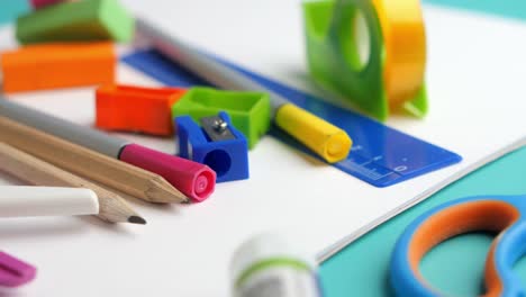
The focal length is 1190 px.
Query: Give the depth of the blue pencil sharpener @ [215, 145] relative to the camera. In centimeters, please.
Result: 33.7 centimeters
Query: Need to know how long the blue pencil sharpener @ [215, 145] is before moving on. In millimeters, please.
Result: 26 millimeters
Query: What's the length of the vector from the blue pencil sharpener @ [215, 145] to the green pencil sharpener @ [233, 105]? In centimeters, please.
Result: 3.9 centimeters
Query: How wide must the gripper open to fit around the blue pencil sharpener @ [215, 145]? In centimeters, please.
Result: 1.4 centimeters
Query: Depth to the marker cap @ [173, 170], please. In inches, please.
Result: 12.9 inches
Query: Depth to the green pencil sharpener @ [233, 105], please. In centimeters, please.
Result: 37.4 centimeters
